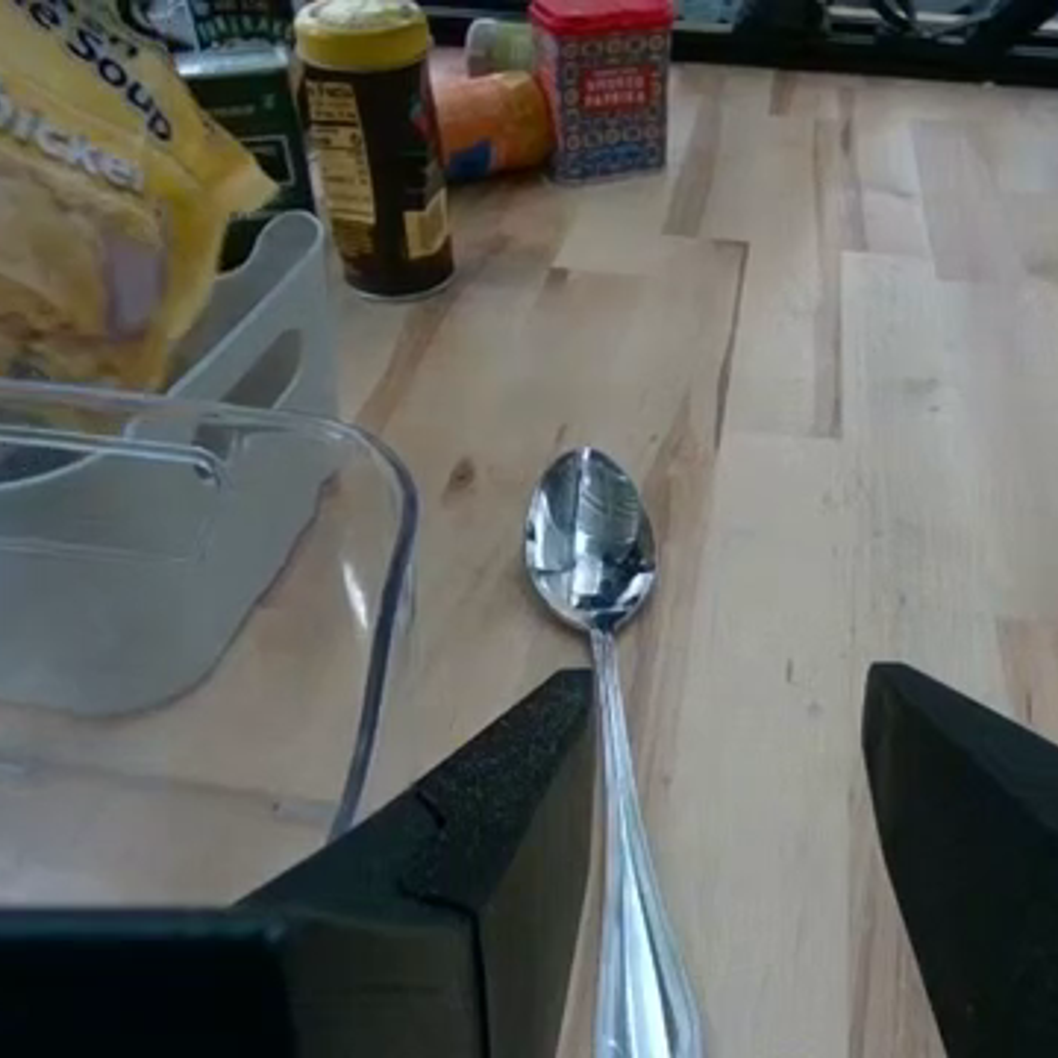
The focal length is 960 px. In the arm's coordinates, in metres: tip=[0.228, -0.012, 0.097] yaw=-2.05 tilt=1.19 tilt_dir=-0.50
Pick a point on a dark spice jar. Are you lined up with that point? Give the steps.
Dark spice jar: at (371, 145)
Going straight down, the gripper lands: below the image
Error right in the image ~ -0.115 m
Error up in the image ~ 0.306 m
Image right, in the arm's axes = (cos(yaw), sin(yaw)) = (cos(-2.05), sin(-2.05)) = (-0.461, -0.887)
Image up, in the arm's axes = (-sin(yaw), cos(yaw)) = (0.887, -0.461)
Move = error right * image right + error up * image up = -0.115 * (-0.461, -0.887) + 0.306 * (0.887, -0.461) = (0.324, -0.039) m
New position = tip + move = (0.228, -0.012) + (0.324, -0.039) = (0.552, -0.051) m
Length of the move = sqrt(0.324**2 + (-0.039)**2) = 0.326 m
Lined up (within 0.02 m)? 0.326 >= 0.02, so no
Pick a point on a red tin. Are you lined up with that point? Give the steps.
Red tin: at (601, 86)
Going straight down, the gripper lands: below the image
Error right in the image ~ -0.030 m
Error up in the image ~ 0.436 m
Image right, in the arm's axes = (cos(yaw), sin(yaw)) = (cos(-2.05), sin(-2.05)) = (-0.461, -0.887)
Image up, in the arm's axes = (-sin(yaw), cos(yaw)) = (0.887, -0.461)
Move = error right * image right + error up * image up = -0.030 * (-0.461, -0.887) + 0.436 * (0.887, -0.461) = (0.401, -0.174) m
New position = tip + move = (0.228, -0.012) + (0.401, -0.174) = (0.629, -0.186) m
Length of the move = sqrt(0.401**2 + (-0.174)**2) = 0.437 m
Lined up (within 0.02 m)? 0.437 >= 0.02, so no
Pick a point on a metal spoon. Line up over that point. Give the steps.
Metal spoon: at (592, 559)
Going straight down, the gripper lands: below the image
Error right in the image ~ -0.023 m
Error up in the image ~ 0.129 m
Image right, in the arm's axes = (cos(yaw), sin(yaw)) = (cos(-2.05), sin(-2.05)) = (-0.461, -0.887)
Image up, in the arm's axes = (-sin(yaw), cos(yaw)) = (0.887, -0.461)
Move = error right * image right + error up * image up = -0.023 * (-0.461, -0.887) + 0.129 * (0.887, -0.461) = (0.125, -0.039) m
New position = tip + move = (0.228, -0.012) + (0.125, -0.039) = (0.353, -0.051) m
Length of the move = sqrt(0.125**2 + (-0.039)**2) = 0.131 m
Lined up before moving (within 0.02 m)? 0.131 >= 0.02, so no
